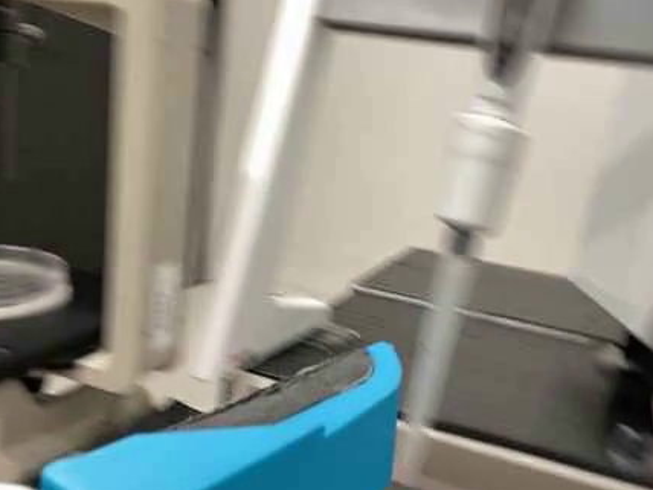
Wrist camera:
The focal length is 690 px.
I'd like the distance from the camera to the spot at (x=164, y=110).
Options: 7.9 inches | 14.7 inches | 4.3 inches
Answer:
14.7 inches
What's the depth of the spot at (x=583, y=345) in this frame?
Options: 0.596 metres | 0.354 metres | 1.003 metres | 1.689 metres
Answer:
0.596 metres
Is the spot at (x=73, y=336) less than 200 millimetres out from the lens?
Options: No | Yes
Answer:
No
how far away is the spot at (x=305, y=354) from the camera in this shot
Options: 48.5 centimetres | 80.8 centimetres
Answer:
48.5 centimetres
